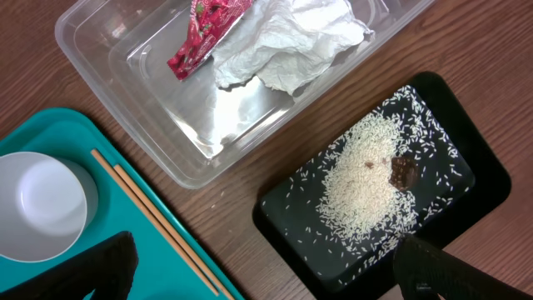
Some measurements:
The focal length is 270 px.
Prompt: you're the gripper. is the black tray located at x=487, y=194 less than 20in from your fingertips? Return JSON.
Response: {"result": true}

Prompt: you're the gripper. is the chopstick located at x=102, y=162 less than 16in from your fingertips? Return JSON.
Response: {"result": true}

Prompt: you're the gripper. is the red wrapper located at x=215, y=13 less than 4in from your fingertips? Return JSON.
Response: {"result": false}

